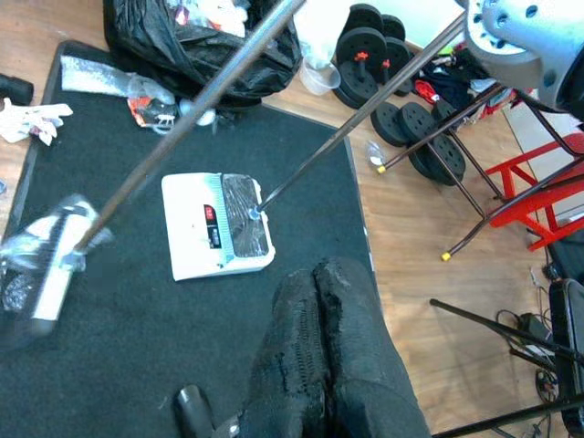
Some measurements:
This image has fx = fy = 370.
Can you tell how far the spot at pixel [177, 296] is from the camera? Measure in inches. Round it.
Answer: 31in.
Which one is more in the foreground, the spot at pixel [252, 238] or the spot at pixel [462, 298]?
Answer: The spot at pixel [252, 238].
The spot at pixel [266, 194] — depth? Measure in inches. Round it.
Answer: 41in.
